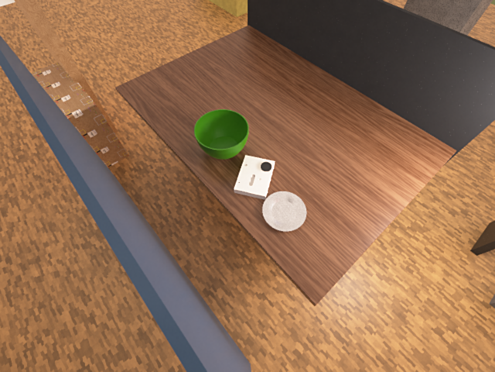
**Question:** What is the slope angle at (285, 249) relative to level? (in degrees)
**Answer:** 0

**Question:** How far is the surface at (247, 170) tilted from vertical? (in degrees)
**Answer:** 90

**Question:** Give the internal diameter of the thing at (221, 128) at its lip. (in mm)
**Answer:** 242

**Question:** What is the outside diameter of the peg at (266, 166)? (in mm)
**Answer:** 52

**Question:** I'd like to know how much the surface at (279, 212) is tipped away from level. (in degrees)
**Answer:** 0

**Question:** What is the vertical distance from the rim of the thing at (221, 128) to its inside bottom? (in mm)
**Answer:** 132

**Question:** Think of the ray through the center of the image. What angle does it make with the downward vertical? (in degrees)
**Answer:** 31

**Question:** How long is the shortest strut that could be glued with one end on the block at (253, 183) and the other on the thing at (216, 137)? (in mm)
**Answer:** 31

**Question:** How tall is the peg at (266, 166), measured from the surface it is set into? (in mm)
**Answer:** 9

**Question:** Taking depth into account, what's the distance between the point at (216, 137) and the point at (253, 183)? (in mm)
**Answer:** 336

